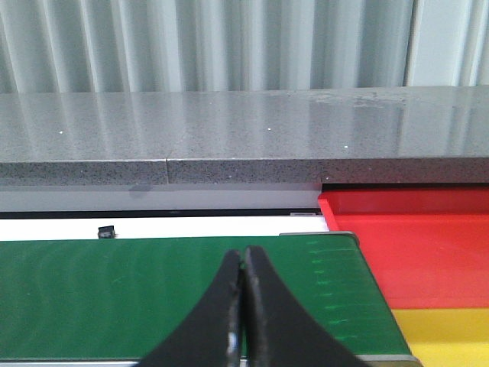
If the robot was trying to centre the red tray at [423, 237], did its aim overshoot to the left?
Yes.
If the arm reached for the image centre instead of the yellow tray at [447, 338], which way would it be off from the yellow tray at [447, 338], left or right?
Left.
If the image were flipped top to bottom before planning, on which side, right or left, would the yellow tray at [447, 338] appear?
Right.
